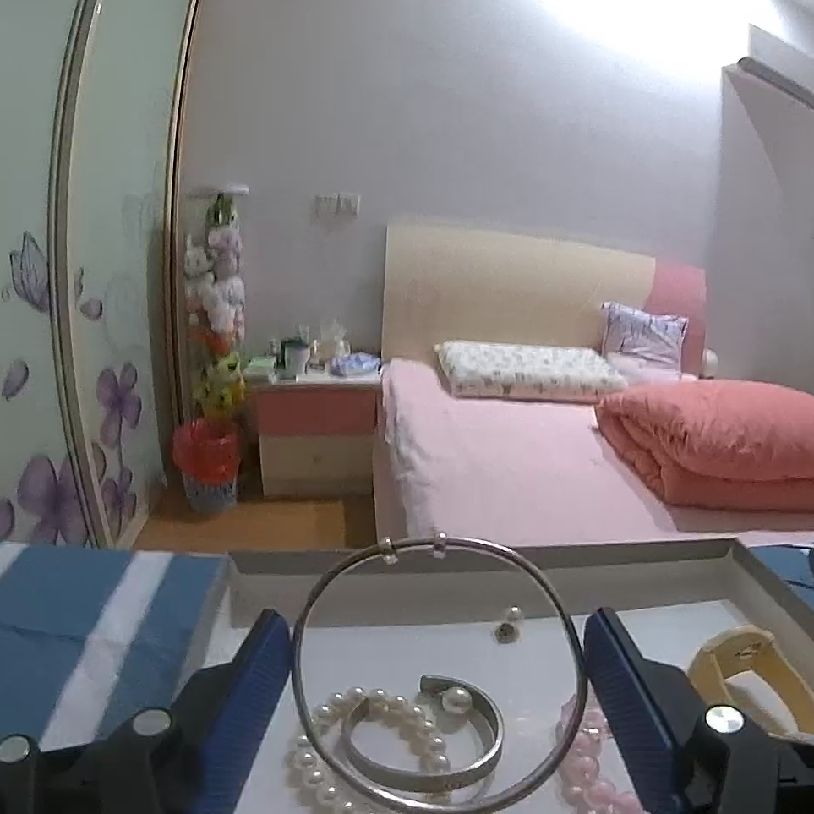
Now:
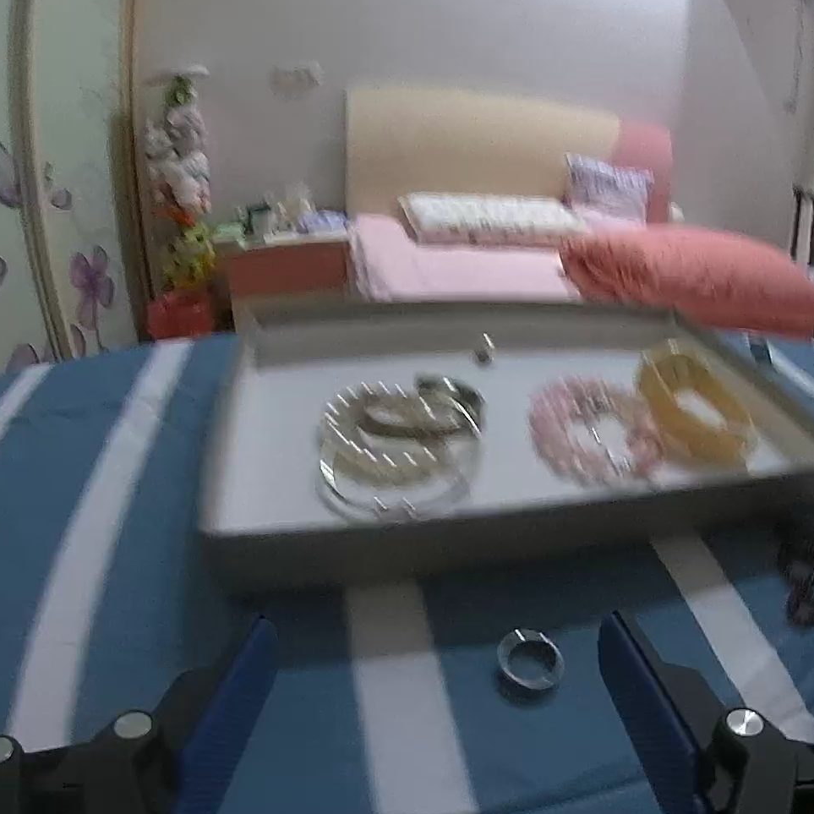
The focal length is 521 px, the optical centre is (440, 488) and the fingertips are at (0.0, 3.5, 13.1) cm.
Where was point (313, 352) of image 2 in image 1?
[304, 612]
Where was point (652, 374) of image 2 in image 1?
[709, 664]
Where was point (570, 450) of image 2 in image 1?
[602, 796]
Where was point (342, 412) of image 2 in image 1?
[327, 729]
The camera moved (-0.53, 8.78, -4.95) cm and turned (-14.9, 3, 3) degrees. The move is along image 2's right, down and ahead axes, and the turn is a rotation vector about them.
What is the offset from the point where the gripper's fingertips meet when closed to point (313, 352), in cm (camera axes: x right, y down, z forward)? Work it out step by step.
Same point in image 1: (304, 612)
Lens distortion: too large to triangulate
Depth by eye ~ 32.2 cm
Right of the camera ~ -8.2 cm
Down from the camera ~ -8.9 cm
Offset = (right, down, depth) - fingertips = (-8.2, -8.9, 32.2) - (0.0, 3.5, 13.1) = (-8.2, -12.4, 19.1) cm
Is that point where the fingertips would close? no
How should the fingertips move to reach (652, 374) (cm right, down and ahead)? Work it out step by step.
Same point in image 1: (709, 664)
Lens distortion: too large to triangulate
Depth by eye ~ 28.1 cm
Right of the camera ~ 12.4 cm
Down from the camera ~ -6.7 cm
Offset = (right, down, depth) - fingertips = (12.4, -6.7, 28.1) - (0.0, 3.5, 13.1) = (12.4, -10.2, 15.0) cm
Is that point where the fingertips would close? no
